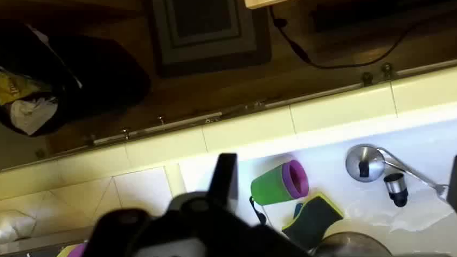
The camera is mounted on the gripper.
If this image were split down the middle into two tiles, which tile would hold the sponge, right or left?

right

Pushing the sponge rightward: does that bring it nearer the image centre?

no

